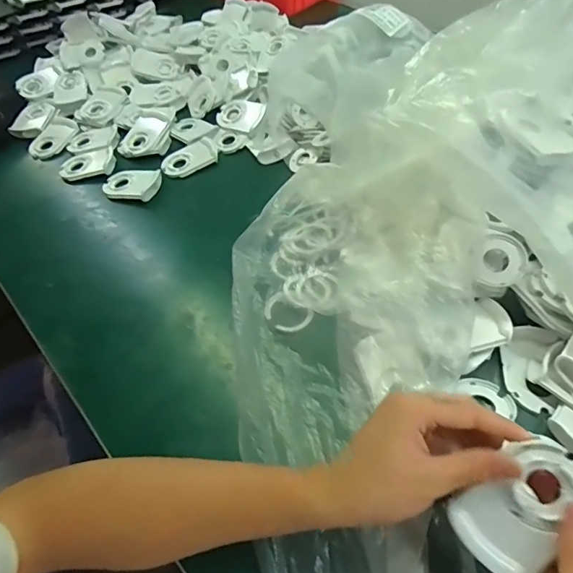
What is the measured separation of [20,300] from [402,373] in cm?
42.1

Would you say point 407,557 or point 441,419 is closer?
point 441,419

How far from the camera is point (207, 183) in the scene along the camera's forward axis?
0.649 m

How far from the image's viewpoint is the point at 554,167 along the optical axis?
18.45 inches

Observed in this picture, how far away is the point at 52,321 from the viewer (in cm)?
47.7

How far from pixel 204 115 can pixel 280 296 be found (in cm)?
40.5

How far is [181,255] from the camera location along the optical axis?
0.563 meters

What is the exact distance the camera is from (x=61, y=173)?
654 mm

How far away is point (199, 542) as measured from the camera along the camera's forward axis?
320 millimetres

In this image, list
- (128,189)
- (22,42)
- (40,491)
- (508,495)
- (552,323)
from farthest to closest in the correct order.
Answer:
(22,42) → (128,189) → (552,323) → (40,491) → (508,495)

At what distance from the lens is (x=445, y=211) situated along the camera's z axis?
446 mm

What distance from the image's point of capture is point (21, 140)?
73.0 cm

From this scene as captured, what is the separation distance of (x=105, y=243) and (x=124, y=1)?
853 millimetres

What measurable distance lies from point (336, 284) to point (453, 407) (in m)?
0.212

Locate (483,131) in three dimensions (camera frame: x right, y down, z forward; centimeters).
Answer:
(18.7, -14.8, 42.1)

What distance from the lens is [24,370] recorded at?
3.840ft

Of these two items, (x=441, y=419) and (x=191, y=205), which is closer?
(x=441, y=419)

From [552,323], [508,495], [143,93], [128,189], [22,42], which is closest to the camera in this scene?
[508,495]

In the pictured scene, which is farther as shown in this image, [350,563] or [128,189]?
[128,189]

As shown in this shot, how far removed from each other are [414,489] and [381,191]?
288 millimetres

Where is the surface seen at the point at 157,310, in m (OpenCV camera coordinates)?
(-0.146, 0.026, 0.498)

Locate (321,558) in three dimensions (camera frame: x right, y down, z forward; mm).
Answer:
(25, 201, 339)

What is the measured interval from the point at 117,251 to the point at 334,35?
0.436 m
